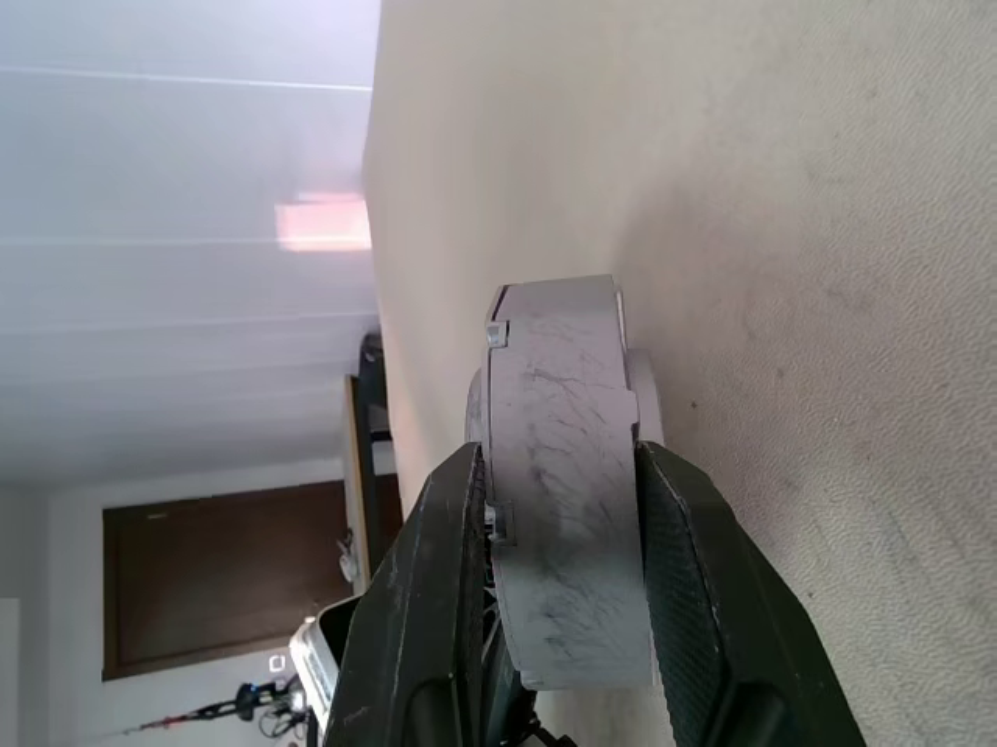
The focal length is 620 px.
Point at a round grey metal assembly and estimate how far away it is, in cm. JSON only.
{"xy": [563, 400], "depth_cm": 9.5}
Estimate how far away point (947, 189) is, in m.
0.092
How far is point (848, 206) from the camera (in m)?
0.108
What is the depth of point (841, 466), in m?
0.112
